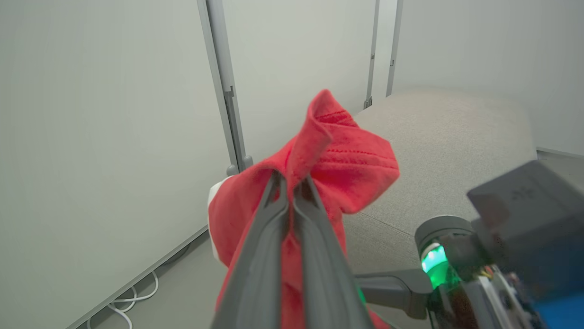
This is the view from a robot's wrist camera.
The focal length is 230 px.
<question>the depth at the seat at (443, 144)? Use a full sentence.</question>
<answer>The seat at (443, 144) is at a depth of 56 centimetres.</answer>
<question>Where along the depth axis is the surface at (143, 5), counting from the camera? Use a full sentence.</question>
<answer>The distance between the lens and the surface at (143, 5) is 49 centimetres.</answer>
<question>Please tell me the depth of the surface at (174, 133) as seen from the camera. Use a full sentence.</question>
<answer>The z-distance from the camera to the surface at (174, 133) is 63 centimetres.</answer>
<question>how much behind the surface at (450, 321) is the surface at (176, 137)
Use a full sentence.</question>
<answer>Depth-wise, the surface at (176, 137) exceeds the surface at (450, 321) by 53 centimetres.</answer>
<question>Does the surface at (213, 291) fall at a range of less than 200 centimetres from the camera? Answer yes or no.</question>
<answer>yes</answer>
